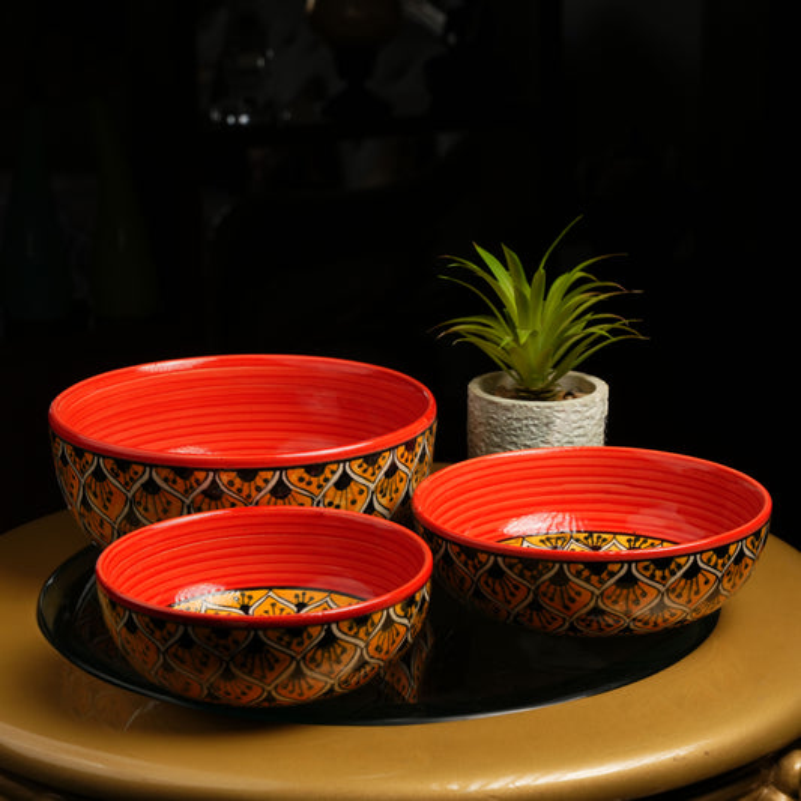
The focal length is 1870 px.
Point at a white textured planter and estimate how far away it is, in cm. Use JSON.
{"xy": [535, 417], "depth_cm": 123.7}
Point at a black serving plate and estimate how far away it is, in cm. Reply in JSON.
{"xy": [423, 674], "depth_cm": 105.9}
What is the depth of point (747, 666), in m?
1.061
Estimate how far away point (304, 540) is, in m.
1.104
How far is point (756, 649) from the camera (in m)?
1.081
